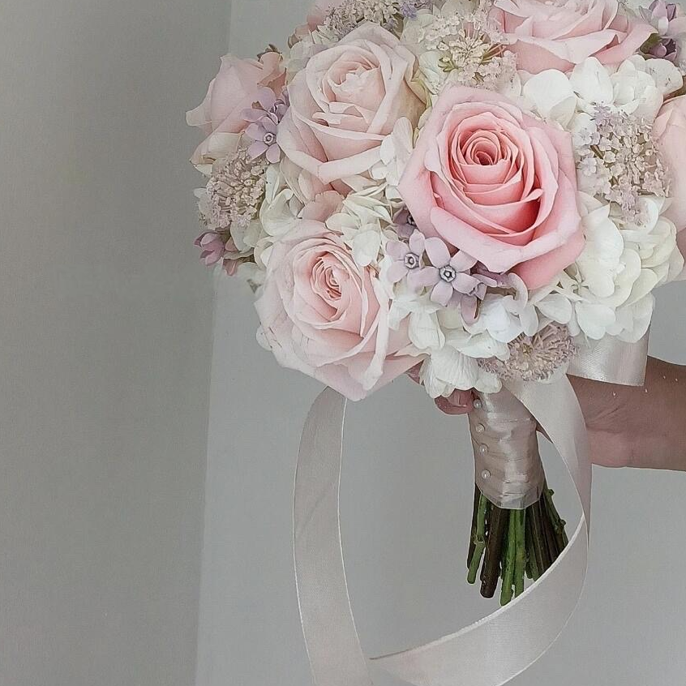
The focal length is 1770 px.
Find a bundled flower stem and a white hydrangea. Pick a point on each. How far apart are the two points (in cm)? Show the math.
Bundled flower stem: at (510, 501), depth ≈ 80.5 cm
White hydrangea: at (600, 90), depth ≈ 70.2 cm
Difference across the image ≈ 18.7 cm
Depth difference = 80.5 − 70.2 = 10.3 cm
Total distance = √(difference across the image² + depth difference²) = √(18.7² + 10.3²) = 21.3 cm
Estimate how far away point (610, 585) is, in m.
1.033
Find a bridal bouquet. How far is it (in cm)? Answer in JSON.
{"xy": [475, 194], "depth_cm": 68.0}
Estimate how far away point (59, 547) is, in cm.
89.0
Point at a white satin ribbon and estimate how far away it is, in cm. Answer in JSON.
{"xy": [455, 650], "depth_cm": 76.9}
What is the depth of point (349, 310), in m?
0.697
